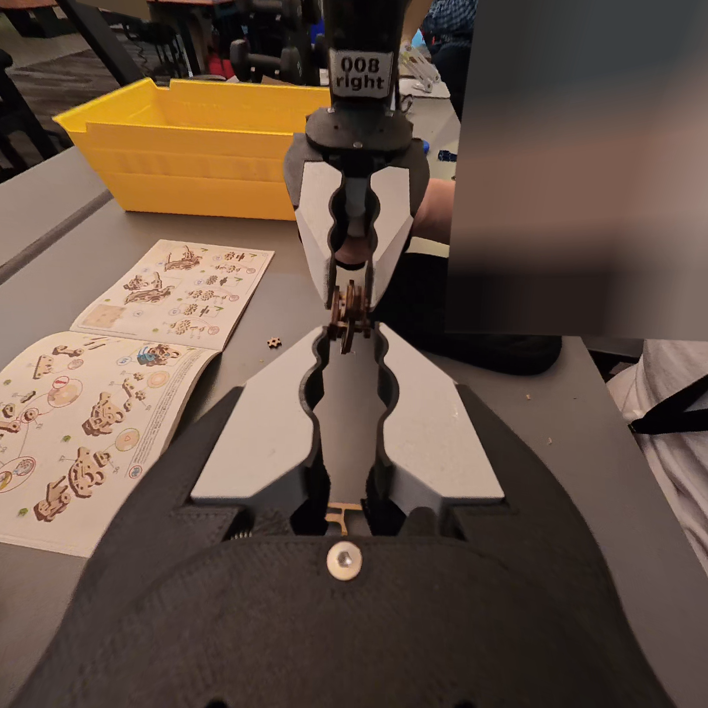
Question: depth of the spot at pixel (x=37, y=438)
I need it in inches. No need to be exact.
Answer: It's 8 in away.

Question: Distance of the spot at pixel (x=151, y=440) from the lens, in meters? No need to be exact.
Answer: The spot at pixel (x=151, y=440) sits about 0.20 m away.

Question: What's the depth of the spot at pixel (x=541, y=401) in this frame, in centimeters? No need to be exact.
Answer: 24 cm, roughly.

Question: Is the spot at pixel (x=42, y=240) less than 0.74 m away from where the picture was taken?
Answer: yes

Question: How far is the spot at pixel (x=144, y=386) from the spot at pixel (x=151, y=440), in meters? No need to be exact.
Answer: Best guess: 0.04 m.

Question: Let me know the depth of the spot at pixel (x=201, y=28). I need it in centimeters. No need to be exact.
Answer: About 307 cm from the camera.

